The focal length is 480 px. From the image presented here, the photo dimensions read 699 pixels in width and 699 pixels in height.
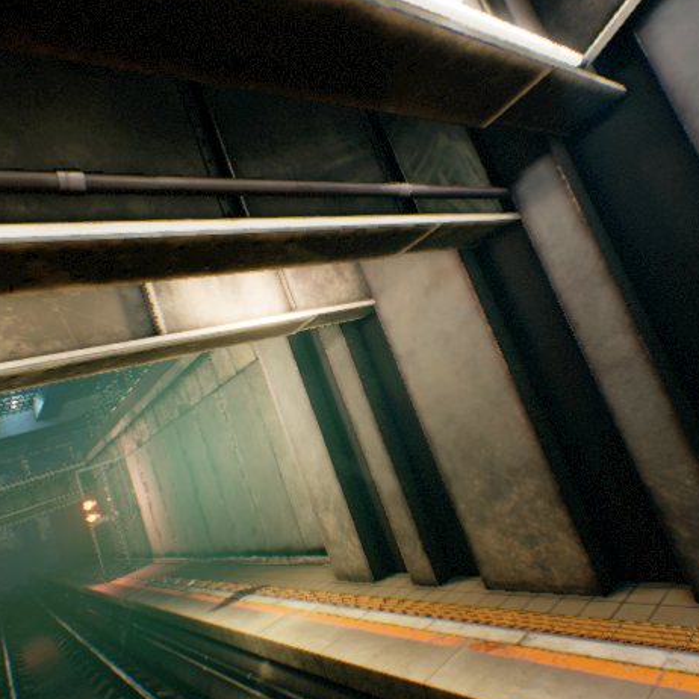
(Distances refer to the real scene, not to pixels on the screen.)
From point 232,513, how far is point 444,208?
12.2 meters

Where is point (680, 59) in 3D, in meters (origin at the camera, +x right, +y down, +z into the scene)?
(2.64, -2.32, 3.96)

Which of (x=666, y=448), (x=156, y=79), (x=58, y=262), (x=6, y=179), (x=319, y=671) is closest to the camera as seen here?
(x=6, y=179)

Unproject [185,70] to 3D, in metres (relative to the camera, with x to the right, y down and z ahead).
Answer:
(-0.82, -1.39, 2.39)

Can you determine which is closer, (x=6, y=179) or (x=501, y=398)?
(x=6, y=179)

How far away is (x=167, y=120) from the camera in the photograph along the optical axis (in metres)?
3.39

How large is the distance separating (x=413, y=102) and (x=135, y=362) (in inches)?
152

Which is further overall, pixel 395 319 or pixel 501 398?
pixel 395 319

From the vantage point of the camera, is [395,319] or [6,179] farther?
[395,319]

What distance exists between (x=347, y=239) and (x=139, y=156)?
1.69 m

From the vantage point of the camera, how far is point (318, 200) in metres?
4.00

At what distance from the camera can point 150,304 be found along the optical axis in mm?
5121

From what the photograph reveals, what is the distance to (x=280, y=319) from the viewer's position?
5995mm

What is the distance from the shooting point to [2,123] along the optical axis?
2.71m

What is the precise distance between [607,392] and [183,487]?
15668 millimetres

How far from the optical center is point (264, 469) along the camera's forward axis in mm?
12350

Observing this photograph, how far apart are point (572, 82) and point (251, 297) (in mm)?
3961

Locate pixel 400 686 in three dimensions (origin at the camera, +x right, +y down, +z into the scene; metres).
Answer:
(0.54, 3.61, 5.22)

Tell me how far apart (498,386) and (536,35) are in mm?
3506

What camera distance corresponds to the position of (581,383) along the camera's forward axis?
213 inches

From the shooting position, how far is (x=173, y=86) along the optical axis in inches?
139

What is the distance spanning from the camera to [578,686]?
4084 mm

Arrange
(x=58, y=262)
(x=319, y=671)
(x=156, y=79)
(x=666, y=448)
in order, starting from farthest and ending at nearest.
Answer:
1. (x=319, y=671)
2. (x=666, y=448)
3. (x=156, y=79)
4. (x=58, y=262)
